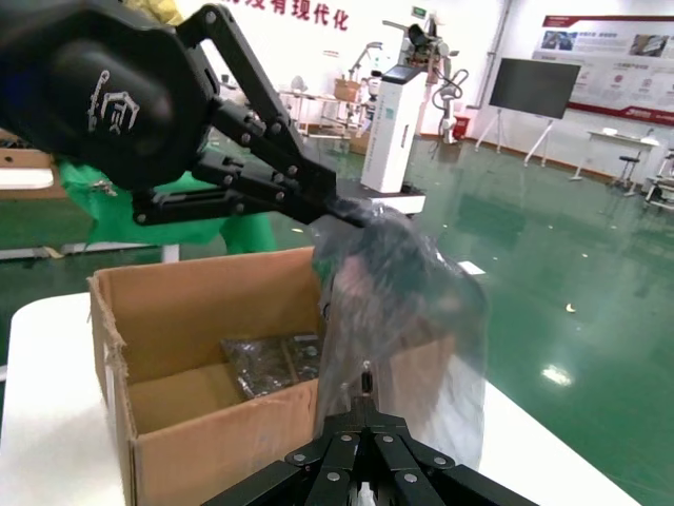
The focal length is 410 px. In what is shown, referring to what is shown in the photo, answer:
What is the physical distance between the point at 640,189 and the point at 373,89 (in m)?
3.916

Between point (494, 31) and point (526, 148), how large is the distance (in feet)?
6.350

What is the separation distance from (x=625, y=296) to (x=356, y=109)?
3896 mm

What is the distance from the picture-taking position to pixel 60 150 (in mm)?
186

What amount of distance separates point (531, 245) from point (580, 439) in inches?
83.58

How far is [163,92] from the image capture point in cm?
17.9

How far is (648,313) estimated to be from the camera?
2632mm

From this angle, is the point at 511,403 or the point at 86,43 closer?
the point at 86,43

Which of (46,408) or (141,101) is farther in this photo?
(46,408)

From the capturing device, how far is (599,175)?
19.590 feet

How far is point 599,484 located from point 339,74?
631.0 cm

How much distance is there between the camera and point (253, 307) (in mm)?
559

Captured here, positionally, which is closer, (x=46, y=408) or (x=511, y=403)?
(x=46, y=408)

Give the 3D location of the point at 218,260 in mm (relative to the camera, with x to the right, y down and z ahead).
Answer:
(-146, 6, 501)

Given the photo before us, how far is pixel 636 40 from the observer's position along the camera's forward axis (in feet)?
17.879

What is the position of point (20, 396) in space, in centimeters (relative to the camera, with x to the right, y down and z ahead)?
(-36.9, 16.3, 47.3)

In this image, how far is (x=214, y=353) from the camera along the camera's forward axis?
55.6 cm

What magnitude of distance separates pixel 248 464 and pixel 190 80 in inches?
11.20

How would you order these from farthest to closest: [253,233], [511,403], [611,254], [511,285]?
[611,254], [511,285], [253,233], [511,403]

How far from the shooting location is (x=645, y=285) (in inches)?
119.80

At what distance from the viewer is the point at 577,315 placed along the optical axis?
2.446 meters

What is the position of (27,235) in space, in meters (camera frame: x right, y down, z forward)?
(-1.693, -0.109, 2.219)

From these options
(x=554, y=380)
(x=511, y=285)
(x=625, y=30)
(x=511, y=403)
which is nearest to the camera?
(x=511, y=403)
